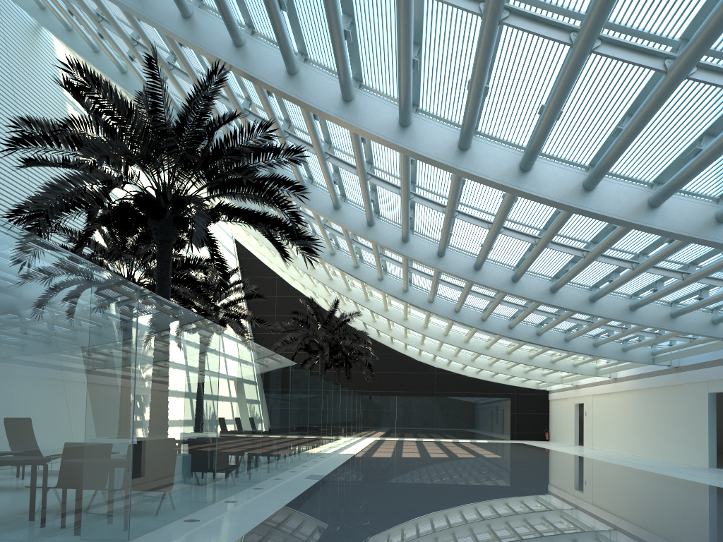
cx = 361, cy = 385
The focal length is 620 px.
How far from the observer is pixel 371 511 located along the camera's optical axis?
895 cm

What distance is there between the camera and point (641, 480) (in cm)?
1463

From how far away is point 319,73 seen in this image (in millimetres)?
9338

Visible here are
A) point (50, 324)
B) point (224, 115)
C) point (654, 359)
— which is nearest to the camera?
point (50, 324)

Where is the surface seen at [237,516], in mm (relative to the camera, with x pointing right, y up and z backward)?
(-1633, -1733, -8111)

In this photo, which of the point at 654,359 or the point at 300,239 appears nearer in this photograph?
the point at 300,239

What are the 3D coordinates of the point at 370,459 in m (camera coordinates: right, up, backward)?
(0.29, -2.38, -19.93)

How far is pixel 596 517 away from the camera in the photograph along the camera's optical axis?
28.9 ft

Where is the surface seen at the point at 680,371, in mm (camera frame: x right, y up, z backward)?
(10579, 462, -20383)

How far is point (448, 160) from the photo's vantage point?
9.12 metres

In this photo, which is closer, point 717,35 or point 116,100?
point 717,35

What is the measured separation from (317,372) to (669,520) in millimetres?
32595

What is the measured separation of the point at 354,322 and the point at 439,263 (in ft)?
81.3

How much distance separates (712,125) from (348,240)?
11.9 m

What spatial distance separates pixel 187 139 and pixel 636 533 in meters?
8.56

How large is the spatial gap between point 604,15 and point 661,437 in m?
19.2

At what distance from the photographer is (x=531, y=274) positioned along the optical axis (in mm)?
15086

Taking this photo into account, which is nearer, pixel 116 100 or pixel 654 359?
pixel 116 100

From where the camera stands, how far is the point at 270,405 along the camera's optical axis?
41.9 ft

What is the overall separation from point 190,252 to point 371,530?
26044 mm

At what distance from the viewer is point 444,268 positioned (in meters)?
15.1

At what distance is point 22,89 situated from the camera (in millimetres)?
17590

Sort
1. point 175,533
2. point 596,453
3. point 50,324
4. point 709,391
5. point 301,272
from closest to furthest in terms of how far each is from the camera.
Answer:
1. point 50,324
2. point 175,533
3. point 709,391
4. point 596,453
5. point 301,272
